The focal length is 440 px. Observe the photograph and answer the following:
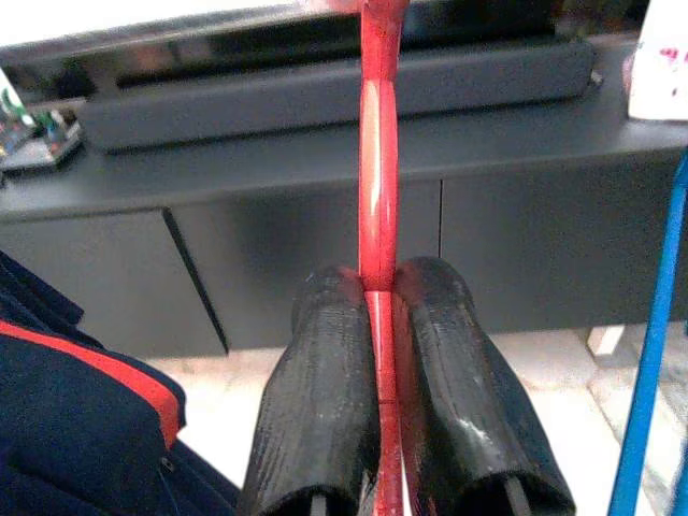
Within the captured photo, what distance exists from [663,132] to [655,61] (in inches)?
3.99

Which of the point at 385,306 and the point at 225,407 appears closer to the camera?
the point at 385,306

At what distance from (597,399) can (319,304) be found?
90.7cm

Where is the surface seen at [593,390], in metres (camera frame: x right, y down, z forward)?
(0.467, 0.257, 0.820)

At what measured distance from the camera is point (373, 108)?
0.101m

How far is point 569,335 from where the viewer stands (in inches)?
36.14

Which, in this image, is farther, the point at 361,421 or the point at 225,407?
the point at 225,407

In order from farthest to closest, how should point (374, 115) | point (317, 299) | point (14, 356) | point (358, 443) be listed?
point (14, 356), point (374, 115), point (317, 299), point (358, 443)

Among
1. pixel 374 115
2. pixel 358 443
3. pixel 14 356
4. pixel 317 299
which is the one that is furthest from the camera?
pixel 14 356

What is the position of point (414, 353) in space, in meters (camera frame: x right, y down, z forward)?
(0.010, 0.015, 0.068)

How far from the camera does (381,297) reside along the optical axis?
99 millimetres

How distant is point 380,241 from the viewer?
0.328 ft

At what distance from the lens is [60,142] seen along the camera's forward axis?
0.715 m

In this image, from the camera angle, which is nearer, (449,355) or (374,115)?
(449,355)

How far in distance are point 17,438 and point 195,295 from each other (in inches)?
21.58

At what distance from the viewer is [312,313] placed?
0.075 m

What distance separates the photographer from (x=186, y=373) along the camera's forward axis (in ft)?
3.119

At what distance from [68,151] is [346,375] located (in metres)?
0.813

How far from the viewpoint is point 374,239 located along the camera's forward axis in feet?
0.328

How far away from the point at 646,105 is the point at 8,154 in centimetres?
94.2

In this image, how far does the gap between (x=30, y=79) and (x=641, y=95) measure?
97.9 cm

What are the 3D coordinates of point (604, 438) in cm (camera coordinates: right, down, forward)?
(44.9, 31.9, 75.4)

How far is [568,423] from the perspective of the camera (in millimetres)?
781
